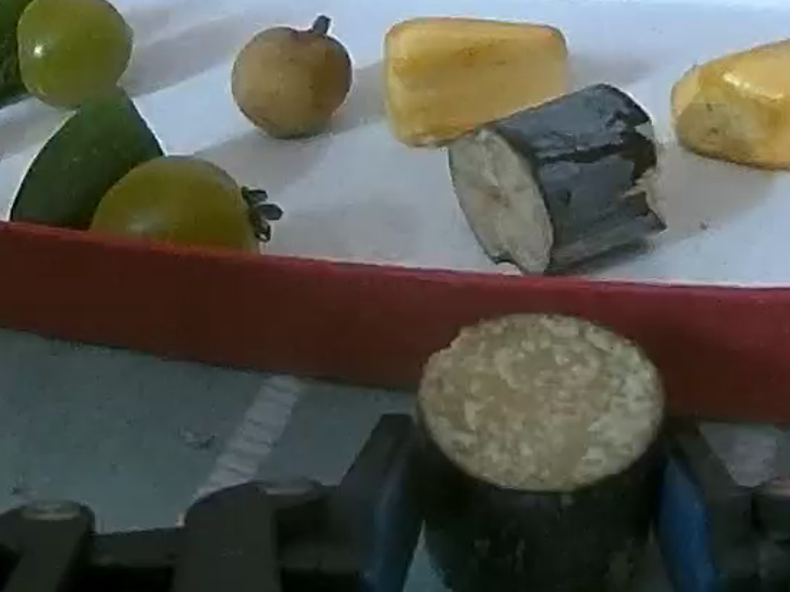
The small brown fruit at (291, 79) has a width of 0.032 m.
The picture puts the small brown fruit at (291, 79) at a depth of 0.270 m.
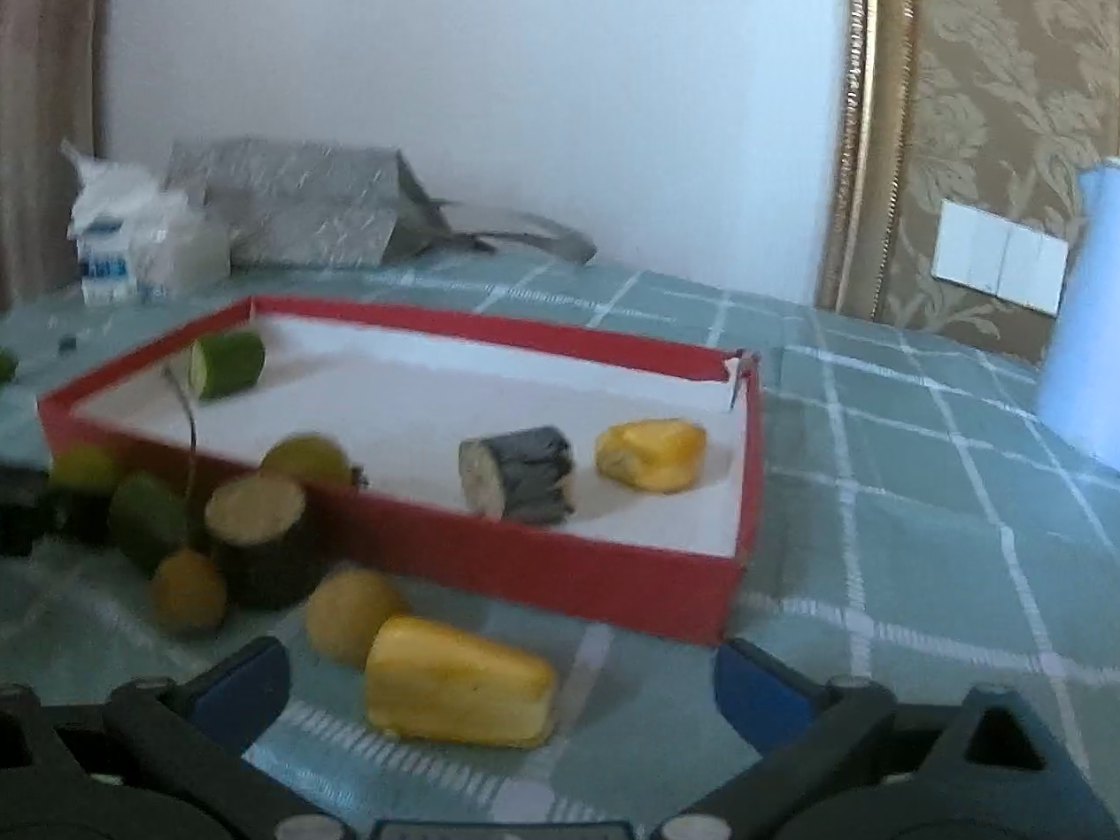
The yellow peeled fruit at (643, 454) has a width of 0.030 m.
The picture puts the green chunk at (224, 366) at a depth of 0.330 m.
